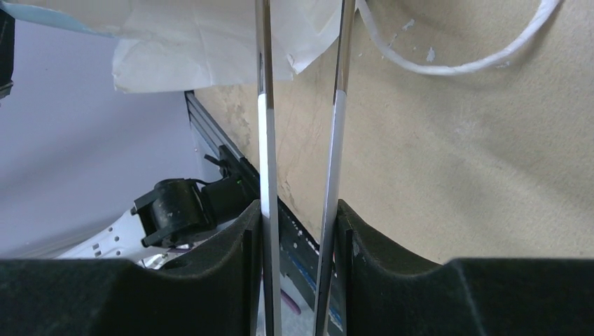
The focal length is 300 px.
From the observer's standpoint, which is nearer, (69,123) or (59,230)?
(69,123)

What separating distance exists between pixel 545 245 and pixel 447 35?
0.111 metres

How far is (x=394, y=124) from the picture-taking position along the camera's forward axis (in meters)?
0.194

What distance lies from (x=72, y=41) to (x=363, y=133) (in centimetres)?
52.6

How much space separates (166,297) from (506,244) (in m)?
0.170

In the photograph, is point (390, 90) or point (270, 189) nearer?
point (270, 189)

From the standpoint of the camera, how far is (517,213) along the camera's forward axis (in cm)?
14.6

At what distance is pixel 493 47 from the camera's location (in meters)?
0.132

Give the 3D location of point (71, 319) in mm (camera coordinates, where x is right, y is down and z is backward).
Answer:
(-24, 15, -30)

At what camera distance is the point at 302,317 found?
1.419 ft

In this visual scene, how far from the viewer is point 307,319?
42.3 cm

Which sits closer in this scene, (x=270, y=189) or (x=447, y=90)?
(x=270, y=189)

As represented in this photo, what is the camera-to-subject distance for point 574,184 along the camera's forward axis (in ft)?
0.404

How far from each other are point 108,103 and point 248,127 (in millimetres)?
338

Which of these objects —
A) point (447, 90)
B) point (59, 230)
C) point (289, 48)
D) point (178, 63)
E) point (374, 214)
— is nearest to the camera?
point (447, 90)

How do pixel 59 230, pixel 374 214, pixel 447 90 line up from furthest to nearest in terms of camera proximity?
pixel 59 230
pixel 374 214
pixel 447 90

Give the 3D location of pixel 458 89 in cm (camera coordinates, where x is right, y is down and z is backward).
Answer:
(7.9, -4.2, -15.2)

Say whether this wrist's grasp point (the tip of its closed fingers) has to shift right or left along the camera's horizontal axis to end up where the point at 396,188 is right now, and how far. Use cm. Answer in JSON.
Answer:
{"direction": "right", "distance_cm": 6.7}

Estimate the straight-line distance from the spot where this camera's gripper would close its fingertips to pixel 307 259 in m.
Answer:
0.242

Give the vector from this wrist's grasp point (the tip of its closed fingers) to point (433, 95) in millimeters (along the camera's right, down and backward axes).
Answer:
(73, -58, -15)

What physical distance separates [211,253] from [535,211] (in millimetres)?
145

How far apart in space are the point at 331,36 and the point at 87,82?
20.40 inches

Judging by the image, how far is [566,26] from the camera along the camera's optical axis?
0.111 meters

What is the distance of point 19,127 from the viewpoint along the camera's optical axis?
1.673 ft

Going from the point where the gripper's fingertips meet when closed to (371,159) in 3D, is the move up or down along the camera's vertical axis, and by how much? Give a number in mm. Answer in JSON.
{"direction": "up", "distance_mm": 25}

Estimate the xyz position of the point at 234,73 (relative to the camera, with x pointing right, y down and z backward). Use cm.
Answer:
(-4.5, -6.4, -19.8)

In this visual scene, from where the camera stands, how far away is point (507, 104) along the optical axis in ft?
0.443
